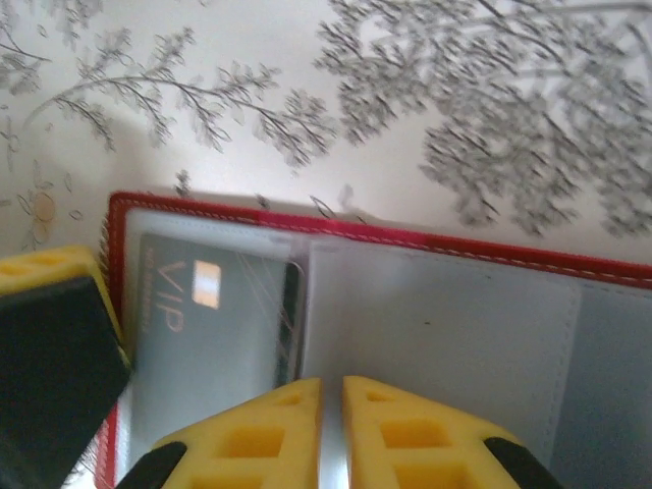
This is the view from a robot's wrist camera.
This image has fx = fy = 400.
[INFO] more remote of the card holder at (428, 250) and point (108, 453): Point (108, 453).
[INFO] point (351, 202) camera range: 9.5cm.
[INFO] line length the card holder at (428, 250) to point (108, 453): 13.6cm.
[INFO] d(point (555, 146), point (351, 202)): 4.4cm.
